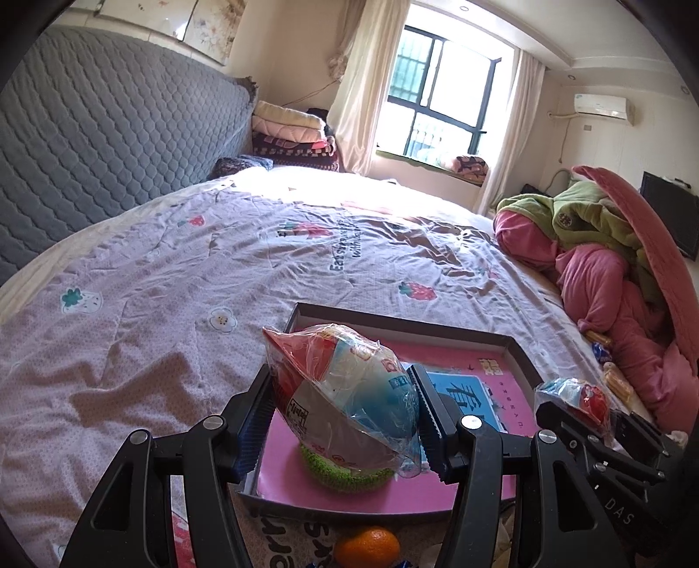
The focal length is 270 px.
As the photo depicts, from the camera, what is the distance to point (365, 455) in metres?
0.077

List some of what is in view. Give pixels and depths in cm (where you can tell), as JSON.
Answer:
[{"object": "orange", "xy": [367, 547]}, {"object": "blue wrapped egg toy", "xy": [350, 385], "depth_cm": 8.3}, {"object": "shallow box", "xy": [518, 350], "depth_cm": 31.1}, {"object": "bed", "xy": [144, 306], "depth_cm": 26.0}]

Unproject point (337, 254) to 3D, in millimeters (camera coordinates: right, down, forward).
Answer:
(-14, -84, 499)

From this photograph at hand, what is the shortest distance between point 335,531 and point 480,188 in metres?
3.258

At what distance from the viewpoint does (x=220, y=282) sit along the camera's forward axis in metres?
0.339

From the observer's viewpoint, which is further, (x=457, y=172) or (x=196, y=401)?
(x=457, y=172)

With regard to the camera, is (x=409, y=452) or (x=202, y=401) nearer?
(x=409, y=452)

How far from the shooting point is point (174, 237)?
0.421 m

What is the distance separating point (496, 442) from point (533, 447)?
15mm

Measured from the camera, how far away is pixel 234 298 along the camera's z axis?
0.317 meters

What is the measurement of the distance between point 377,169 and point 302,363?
283.0cm

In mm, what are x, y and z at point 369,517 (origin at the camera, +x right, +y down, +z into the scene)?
(15, 131, 123)

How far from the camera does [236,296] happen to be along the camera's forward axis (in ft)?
1.057

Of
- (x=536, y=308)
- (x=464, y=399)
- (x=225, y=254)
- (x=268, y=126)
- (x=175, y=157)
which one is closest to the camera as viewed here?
(x=464, y=399)

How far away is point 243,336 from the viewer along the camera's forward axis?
0.278 metres

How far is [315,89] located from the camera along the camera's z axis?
201.7 cm

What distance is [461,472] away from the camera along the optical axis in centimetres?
6.2

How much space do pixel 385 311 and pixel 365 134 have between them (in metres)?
2.423
